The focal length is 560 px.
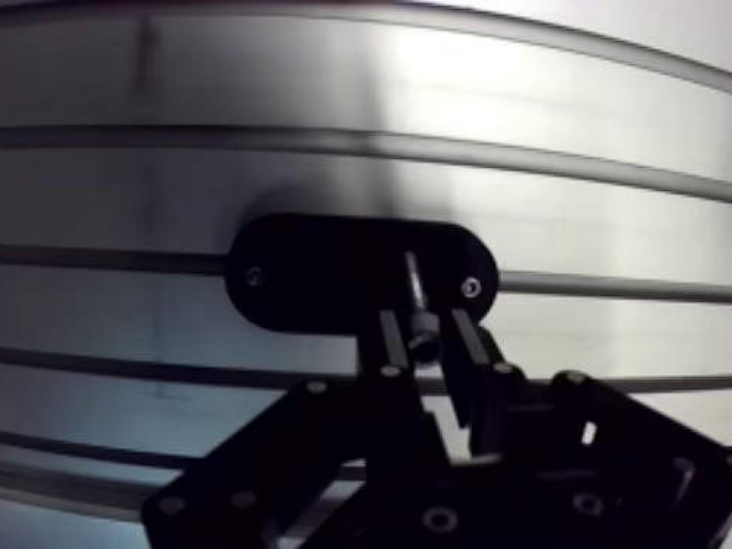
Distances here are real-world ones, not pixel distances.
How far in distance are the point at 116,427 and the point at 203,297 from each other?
8.2cm

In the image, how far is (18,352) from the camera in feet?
0.72

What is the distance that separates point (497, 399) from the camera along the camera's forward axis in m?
0.13

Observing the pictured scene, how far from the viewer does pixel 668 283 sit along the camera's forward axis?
0.24 metres

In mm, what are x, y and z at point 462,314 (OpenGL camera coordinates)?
(30, -13, -174)

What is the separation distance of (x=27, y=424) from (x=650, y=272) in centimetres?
30.3

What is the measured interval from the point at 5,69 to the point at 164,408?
0.16m

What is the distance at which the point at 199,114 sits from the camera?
191 millimetres

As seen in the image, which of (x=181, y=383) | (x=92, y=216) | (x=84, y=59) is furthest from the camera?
(x=181, y=383)

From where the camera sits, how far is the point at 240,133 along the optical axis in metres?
0.20

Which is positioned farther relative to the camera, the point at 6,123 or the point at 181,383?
the point at 181,383

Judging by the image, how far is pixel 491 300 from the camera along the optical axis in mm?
215

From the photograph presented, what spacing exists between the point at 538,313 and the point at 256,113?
0.14m

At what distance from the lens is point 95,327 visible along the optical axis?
0.711ft

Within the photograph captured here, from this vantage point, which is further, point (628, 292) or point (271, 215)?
point (628, 292)

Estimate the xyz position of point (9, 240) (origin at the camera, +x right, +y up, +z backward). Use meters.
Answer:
(-0.148, 0.015, -0.199)

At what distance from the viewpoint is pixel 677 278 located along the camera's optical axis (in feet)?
0.76
